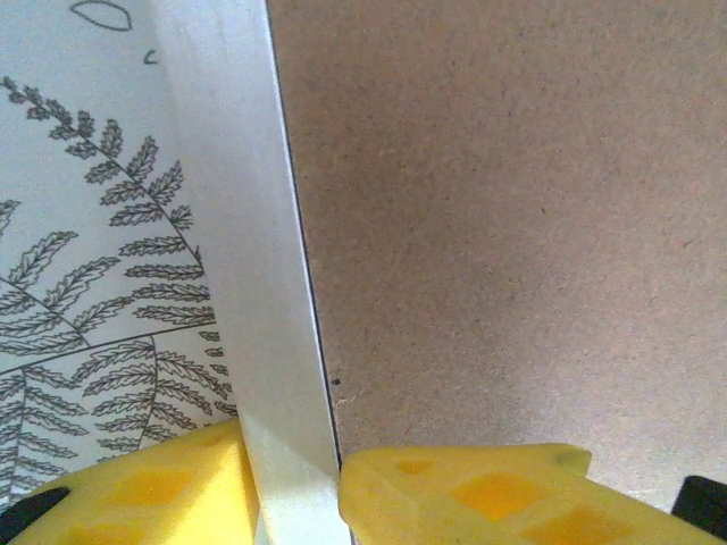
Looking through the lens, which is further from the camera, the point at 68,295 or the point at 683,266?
the point at 683,266

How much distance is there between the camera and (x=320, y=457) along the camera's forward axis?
0.296ft

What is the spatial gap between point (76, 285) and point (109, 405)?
2.5 centimetres

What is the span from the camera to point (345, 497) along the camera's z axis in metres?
0.086

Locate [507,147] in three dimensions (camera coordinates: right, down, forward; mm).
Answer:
(28, -25, 88)

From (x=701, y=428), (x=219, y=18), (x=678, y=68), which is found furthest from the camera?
(x=701, y=428)

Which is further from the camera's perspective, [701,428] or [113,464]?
[701,428]

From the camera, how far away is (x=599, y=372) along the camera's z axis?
105 mm

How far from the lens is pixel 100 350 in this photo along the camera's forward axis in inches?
3.31

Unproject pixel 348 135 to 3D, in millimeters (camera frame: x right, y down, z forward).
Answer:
(-4, -26, 83)

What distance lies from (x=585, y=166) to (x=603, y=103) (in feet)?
0.041

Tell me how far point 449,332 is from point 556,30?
6.3 cm

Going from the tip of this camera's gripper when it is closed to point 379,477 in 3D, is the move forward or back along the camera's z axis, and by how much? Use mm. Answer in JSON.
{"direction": "back", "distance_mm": 18}

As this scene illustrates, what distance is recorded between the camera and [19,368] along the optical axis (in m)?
0.083

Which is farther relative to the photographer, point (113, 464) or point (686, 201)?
point (686, 201)

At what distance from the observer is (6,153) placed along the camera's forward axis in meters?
0.072

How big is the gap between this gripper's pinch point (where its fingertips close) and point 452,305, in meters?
0.032

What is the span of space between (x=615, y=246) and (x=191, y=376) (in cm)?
9.4

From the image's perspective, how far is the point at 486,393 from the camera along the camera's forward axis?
102 mm

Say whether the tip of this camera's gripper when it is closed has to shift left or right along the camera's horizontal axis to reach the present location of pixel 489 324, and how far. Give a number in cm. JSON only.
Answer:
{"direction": "right", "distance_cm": 2.5}

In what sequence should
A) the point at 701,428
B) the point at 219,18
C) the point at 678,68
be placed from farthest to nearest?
1. the point at 701,428
2. the point at 678,68
3. the point at 219,18

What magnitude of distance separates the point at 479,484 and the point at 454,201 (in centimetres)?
5.2

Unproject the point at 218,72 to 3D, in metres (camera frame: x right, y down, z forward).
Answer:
(-0.023, -0.032, 0.069)

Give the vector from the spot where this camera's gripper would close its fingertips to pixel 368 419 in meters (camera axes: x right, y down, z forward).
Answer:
(-0.002, -0.001, 0.006)

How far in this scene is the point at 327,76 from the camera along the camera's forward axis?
3.11 inches

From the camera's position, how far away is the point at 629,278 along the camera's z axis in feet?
0.327

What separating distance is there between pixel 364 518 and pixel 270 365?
3.3 centimetres
